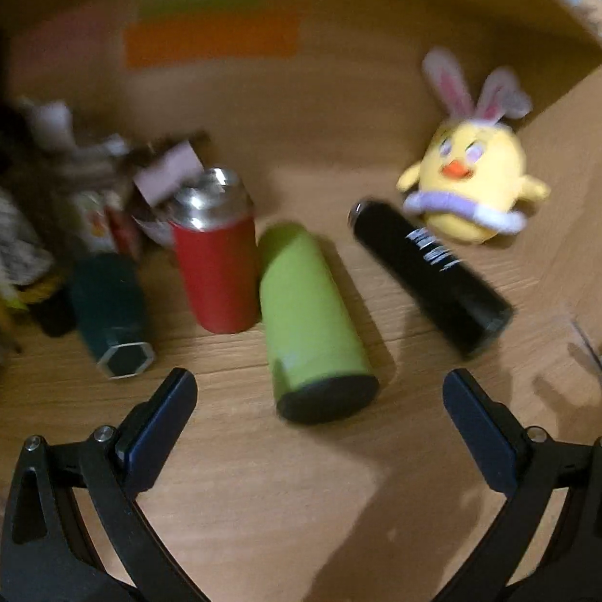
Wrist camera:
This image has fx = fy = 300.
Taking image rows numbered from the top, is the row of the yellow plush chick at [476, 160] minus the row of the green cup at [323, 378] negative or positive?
Negative
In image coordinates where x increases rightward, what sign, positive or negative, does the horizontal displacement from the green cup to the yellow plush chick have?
Positive
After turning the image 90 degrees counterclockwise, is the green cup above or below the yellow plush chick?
Below
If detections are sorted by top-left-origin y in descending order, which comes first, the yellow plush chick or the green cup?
The green cup
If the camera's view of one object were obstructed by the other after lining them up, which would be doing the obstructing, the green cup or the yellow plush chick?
The green cup
